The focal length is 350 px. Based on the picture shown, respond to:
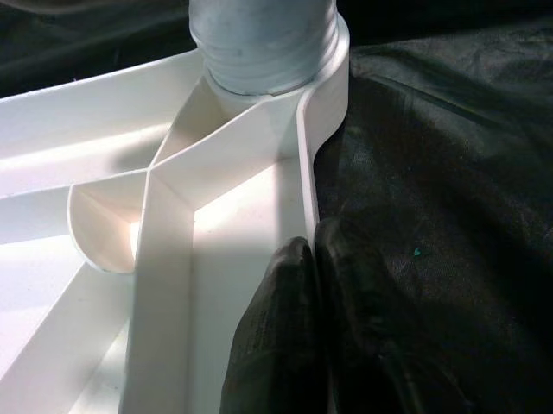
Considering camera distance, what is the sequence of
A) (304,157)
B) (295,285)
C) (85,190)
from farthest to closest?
(85,190) → (304,157) → (295,285)

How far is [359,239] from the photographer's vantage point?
0.080m

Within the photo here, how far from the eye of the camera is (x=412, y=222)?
0.455 ft

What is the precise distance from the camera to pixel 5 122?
0.701ft

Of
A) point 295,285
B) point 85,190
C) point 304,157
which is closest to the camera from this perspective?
point 295,285

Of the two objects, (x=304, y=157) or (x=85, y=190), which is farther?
(x=85, y=190)

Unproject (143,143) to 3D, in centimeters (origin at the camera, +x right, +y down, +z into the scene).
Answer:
(-8.0, -3.7, 20.7)

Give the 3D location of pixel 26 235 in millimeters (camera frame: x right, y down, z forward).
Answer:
(-137, 15, 189)

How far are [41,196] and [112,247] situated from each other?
0.047 metres

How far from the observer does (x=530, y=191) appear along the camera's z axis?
0.434ft

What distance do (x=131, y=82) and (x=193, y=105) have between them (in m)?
0.046

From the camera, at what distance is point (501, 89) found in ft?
0.530

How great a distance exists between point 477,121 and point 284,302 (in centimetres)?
13.6

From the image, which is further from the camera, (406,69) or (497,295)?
(406,69)

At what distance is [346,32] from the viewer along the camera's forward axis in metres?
0.141

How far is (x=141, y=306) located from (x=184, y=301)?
0.96 inches

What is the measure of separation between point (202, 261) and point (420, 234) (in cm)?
9.0

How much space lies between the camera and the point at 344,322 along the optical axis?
6.3 cm

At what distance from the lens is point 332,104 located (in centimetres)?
14.3

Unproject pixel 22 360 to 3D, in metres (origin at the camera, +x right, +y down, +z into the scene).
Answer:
(-0.090, 0.054, 0.122)

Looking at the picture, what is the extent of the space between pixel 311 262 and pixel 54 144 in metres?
0.217

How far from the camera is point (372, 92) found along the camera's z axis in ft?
0.581
